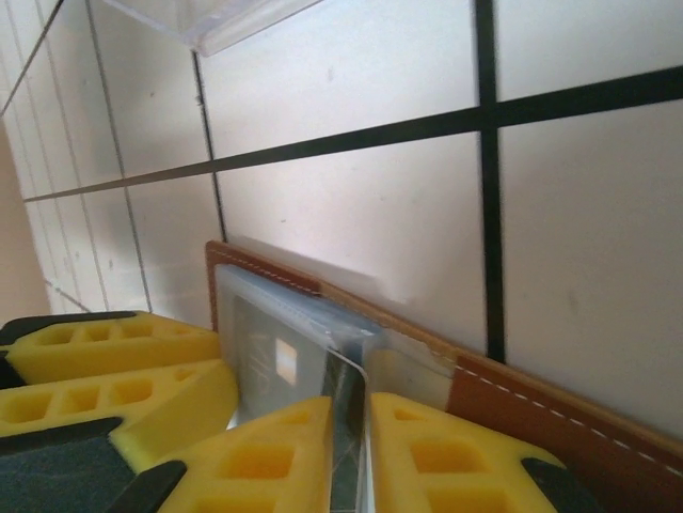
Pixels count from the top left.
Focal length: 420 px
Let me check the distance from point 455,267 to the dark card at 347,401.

3.9 centimeters

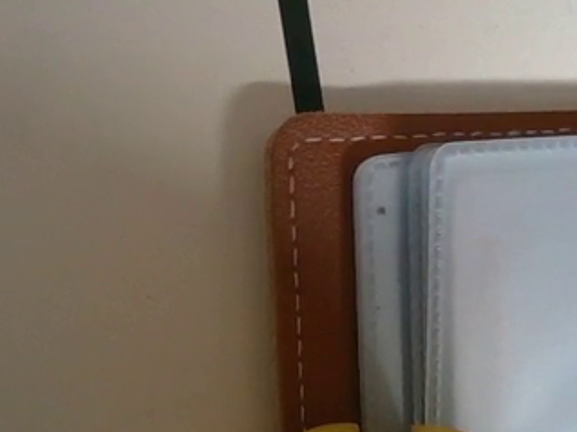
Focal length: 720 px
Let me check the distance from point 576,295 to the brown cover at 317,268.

3.5 centimeters

